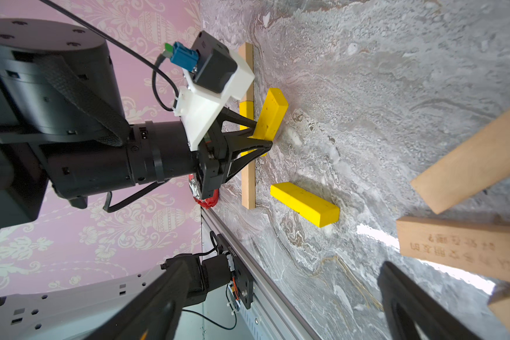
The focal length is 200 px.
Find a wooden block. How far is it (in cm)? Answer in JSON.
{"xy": [455, 249], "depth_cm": 12.0}
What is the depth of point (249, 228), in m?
0.396
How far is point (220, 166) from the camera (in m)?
0.209
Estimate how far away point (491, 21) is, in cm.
11.2
